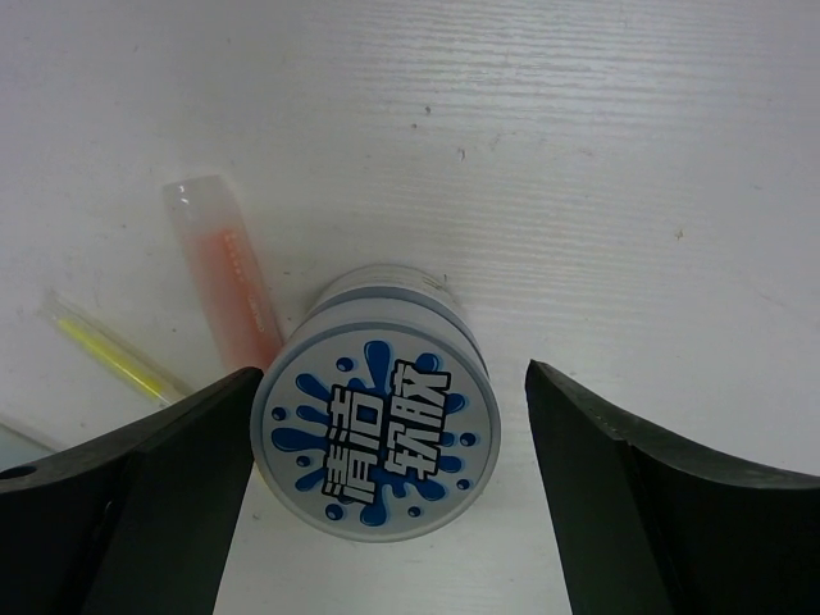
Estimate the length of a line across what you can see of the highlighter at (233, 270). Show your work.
True size: about 2.4 cm
Opposite edges: (196, 284), (255, 262)
Apparent size = sqrt((255 - 196)^2 + (284 - 262)^2) = 63 px
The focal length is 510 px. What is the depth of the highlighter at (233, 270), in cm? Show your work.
Depth = focal length * true size / apparent size = 510 * 2.4 / 63 = 19.4 cm
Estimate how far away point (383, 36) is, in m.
0.17
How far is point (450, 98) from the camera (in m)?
0.17
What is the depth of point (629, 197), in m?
0.18
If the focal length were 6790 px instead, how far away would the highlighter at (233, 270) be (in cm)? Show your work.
Depth = focal length * true size / apparent size = 6790 * 2.4 / 63 = 258.7 cm
